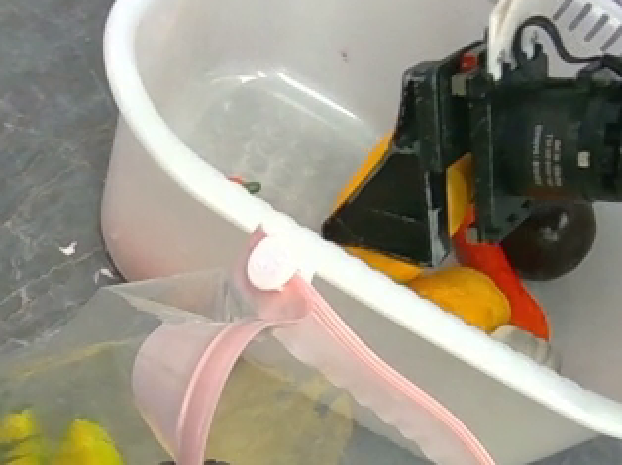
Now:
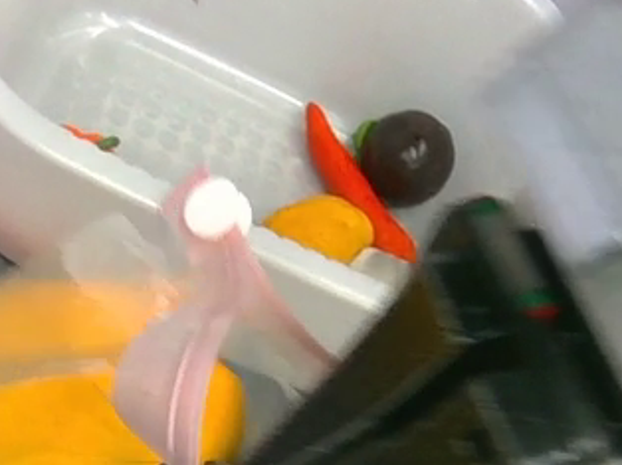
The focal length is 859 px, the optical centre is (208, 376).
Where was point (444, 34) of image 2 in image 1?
hidden
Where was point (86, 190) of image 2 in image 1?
[227, 232]
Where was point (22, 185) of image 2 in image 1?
[165, 221]
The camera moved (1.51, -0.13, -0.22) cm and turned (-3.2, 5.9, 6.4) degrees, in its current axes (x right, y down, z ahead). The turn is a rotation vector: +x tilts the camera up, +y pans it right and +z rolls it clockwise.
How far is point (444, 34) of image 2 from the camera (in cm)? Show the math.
Match in image 1: hidden, so can't triangulate
Depth by eye ≈ 53.6 cm
